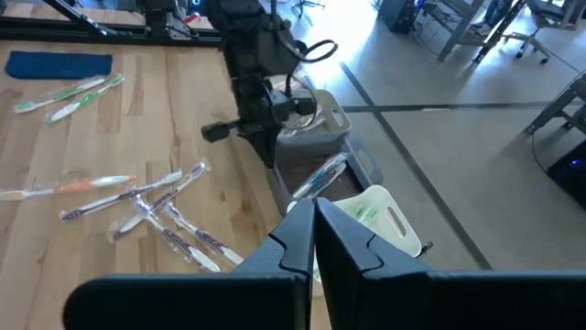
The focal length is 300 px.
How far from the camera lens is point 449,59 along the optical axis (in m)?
3.272

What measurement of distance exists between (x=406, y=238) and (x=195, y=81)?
59.7 centimetres

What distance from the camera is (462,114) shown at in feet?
8.472

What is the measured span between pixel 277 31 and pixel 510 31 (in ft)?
14.847

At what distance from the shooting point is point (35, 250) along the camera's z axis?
41.7cm

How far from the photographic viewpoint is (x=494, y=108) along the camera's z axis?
2.765 m

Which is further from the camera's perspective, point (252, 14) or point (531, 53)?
point (531, 53)

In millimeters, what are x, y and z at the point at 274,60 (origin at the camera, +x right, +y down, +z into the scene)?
(-21, -134, 391)

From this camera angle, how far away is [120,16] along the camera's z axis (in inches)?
33.34

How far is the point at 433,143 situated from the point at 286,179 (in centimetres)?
195.1

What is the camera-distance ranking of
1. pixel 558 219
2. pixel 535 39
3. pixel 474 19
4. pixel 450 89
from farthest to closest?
1. pixel 535 39
2. pixel 474 19
3. pixel 450 89
4. pixel 558 219

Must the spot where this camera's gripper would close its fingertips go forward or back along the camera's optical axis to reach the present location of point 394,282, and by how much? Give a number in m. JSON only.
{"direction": "back", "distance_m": 0.059}

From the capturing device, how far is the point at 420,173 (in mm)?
1959

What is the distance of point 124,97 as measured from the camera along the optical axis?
649mm

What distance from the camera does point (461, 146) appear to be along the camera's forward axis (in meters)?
2.263

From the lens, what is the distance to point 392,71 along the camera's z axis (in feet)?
9.254

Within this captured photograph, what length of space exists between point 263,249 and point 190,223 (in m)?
0.465

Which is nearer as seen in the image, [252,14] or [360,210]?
[252,14]

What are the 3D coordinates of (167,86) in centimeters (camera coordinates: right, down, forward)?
(-29.4, -17.9, 70.6)

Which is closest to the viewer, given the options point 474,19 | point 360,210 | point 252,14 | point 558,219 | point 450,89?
point 252,14

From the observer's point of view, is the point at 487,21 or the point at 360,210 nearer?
the point at 360,210

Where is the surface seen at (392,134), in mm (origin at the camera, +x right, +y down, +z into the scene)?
(746, -202, 2181)

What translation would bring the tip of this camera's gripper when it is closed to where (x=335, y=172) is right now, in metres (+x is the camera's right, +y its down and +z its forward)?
(0.083, 0.004, 0.514)

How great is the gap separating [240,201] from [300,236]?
0.484m

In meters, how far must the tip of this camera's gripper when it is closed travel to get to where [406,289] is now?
0.065

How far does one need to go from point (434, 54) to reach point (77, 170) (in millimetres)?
3591

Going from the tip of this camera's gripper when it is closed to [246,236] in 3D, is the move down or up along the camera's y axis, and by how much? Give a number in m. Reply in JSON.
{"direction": "down", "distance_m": 0.108}
